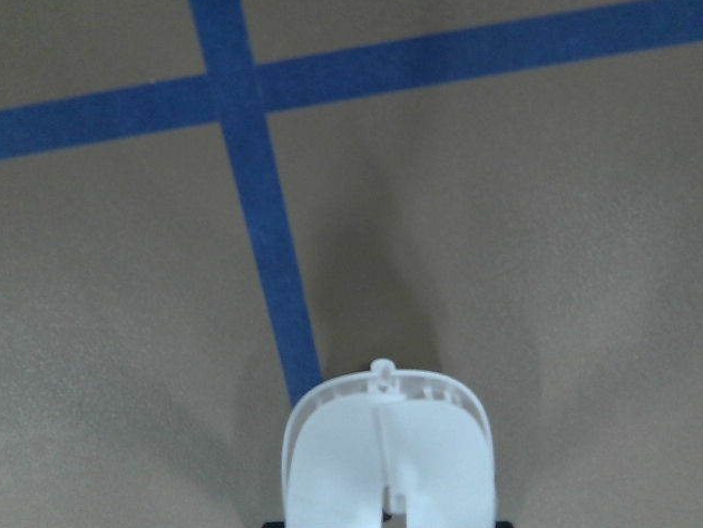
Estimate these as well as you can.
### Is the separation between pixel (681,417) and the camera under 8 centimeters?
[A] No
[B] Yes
[A]

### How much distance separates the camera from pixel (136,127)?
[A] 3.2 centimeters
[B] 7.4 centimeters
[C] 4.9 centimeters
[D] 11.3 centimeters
[D]

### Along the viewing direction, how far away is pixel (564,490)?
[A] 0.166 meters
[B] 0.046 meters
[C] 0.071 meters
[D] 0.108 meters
[A]

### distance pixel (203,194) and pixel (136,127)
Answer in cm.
2.0 centimeters

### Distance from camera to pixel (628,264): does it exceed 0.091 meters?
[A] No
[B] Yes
[B]

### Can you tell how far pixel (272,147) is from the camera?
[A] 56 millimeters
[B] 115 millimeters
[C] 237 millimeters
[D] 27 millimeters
[B]

